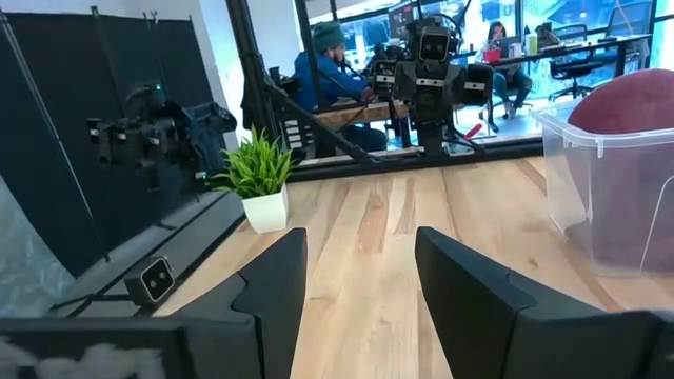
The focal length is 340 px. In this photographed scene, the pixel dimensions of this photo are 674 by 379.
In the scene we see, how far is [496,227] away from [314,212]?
0.308 meters

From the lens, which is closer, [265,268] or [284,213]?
[265,268]

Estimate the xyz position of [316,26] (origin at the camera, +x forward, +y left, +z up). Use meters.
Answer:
(2.118, 0.120, 1.015)

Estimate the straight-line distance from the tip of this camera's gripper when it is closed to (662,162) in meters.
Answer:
0.309

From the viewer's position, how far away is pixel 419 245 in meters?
0.106

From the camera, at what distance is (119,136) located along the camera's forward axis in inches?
28.84

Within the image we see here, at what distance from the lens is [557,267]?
0.364 meters

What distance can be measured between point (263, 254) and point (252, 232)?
0.531 m

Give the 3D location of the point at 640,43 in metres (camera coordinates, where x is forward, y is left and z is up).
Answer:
(3.163, -2.843, 1.367)

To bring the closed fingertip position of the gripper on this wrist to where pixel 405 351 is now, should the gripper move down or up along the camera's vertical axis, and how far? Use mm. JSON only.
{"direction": "down", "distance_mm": 124}

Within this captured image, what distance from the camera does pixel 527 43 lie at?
353.0cm

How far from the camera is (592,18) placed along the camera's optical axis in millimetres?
3279

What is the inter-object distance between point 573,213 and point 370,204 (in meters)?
0.311

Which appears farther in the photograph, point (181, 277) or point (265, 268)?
point (181, 277)

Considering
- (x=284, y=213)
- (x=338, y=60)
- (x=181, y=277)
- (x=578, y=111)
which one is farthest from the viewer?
(x=338, y=60)

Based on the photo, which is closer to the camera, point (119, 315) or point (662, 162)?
point (662, 162)

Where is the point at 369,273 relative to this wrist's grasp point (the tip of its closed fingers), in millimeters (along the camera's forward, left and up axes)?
(313, -30, -83)

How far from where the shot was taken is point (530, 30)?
3.490m

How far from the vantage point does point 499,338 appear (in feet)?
0.212

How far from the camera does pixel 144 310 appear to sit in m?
0.431

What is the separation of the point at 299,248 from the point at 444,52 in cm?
53.6

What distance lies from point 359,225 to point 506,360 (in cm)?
48.4

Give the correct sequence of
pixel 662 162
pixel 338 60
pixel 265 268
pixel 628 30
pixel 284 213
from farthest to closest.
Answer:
1. pixel 628 30
2. pixel 338 60
3. pixel 284 213
4. pixel 662 162
5. pixel 265 268

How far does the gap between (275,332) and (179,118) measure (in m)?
0.828

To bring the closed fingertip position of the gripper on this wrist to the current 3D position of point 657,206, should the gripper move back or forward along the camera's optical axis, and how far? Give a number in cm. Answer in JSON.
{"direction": "forward", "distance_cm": 18.9}

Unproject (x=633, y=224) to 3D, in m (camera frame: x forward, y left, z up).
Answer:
(0.312, -0.274, -0.032)

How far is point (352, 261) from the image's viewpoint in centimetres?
45.2
